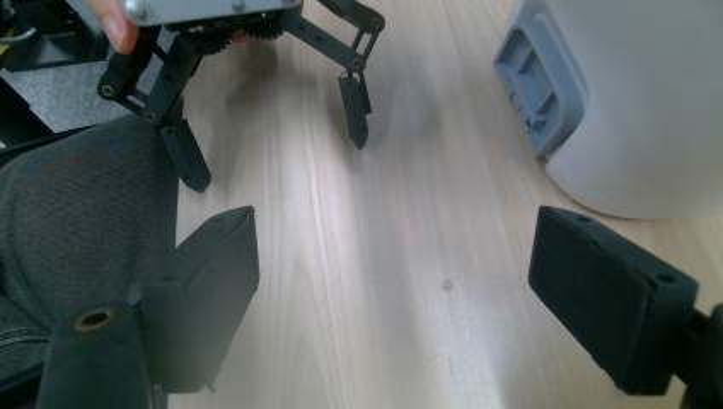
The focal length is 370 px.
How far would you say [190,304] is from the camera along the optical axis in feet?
0.21

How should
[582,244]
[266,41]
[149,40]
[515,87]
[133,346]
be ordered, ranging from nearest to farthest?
1. [133,346]
2. [582,244]
3. [149,40]
4. [515,87]
5. [266,41]

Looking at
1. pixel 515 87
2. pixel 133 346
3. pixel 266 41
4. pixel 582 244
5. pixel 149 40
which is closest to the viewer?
pixel 133 346

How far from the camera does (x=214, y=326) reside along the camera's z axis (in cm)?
7.3

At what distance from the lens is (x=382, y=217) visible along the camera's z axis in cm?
21.8

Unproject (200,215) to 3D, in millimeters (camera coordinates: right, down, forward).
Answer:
(-97, 7, 224)

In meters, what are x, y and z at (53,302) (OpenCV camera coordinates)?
(-0.253, 0.081, 0.303)

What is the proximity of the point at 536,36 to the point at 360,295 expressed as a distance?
16.3 centimetres

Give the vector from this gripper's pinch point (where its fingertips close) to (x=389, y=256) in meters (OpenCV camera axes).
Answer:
(0.007, 0.023, 0.097)

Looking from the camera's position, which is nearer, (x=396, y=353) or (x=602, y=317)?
(x=602, y=317)

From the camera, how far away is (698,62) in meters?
0.12

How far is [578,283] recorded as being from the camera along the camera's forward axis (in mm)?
81

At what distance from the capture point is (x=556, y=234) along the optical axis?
0.09 m

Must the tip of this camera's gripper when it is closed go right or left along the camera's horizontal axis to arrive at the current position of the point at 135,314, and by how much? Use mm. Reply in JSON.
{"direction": "left", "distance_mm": 48}

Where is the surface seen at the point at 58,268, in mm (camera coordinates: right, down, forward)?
(-249, 53, 304)

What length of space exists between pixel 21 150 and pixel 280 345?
0.45 metres

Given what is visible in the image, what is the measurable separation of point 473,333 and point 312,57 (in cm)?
20.7

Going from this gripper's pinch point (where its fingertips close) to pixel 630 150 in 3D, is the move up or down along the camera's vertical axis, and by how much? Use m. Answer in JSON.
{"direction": "up", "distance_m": 0.030}

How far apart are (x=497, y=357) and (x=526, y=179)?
0.10 meters

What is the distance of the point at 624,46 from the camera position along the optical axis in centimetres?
13.7

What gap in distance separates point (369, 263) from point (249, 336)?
2.96 inches

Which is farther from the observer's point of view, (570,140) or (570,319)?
(570,140)

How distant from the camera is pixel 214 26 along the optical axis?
0.18 metres

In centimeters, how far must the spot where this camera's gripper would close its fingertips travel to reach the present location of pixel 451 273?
10.6

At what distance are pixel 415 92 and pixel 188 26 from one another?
0.455 feet

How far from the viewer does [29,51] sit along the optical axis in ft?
3.79

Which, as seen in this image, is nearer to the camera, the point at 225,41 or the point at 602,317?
the point at 602,317
